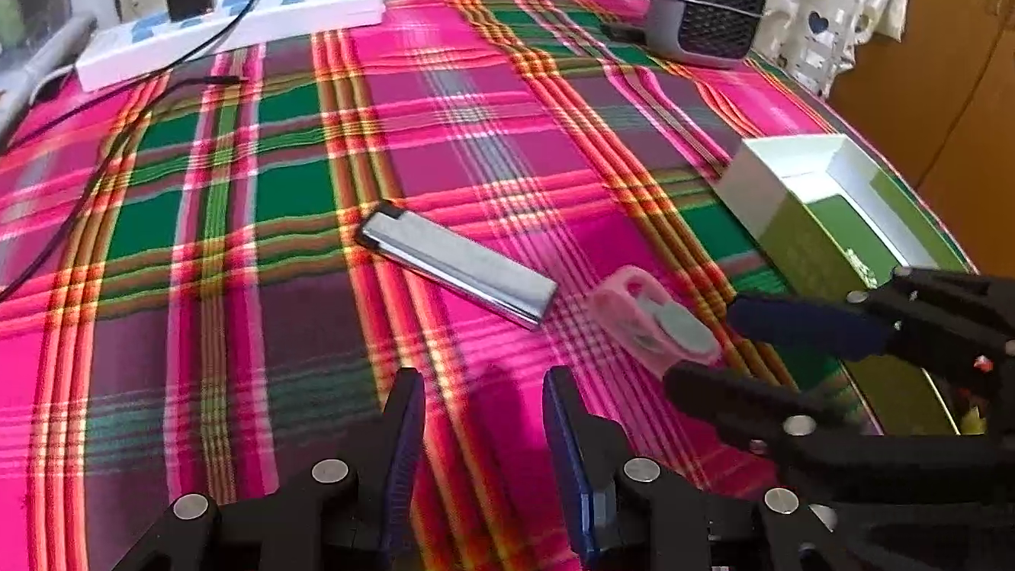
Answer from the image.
(1) Would turning the camera to the right make the white power strip drift toward the edge of the frame?
Solution: yes
(2) In pixel coordinates, is x of the white power strip minus x of the silver flat lighter-like bar negative or positive?
Solution: negative
(3) Ranking the objects by how close they appear to the image's bottom edge, closest first, does the silver flat lighter-like bar rank above the white power strip?
Solution: yes
(4) If the image is cropped to the columns between its right edge and the pink-cased small gadget's center, is the silver flat lighter-like bar's center inside the crop?
Solution: no
(5) Someone ordered these by distance from the lens, farthest first: the pink-cased small gadget, then the white power strip. Is that wrong or correct?
Solution: wrong
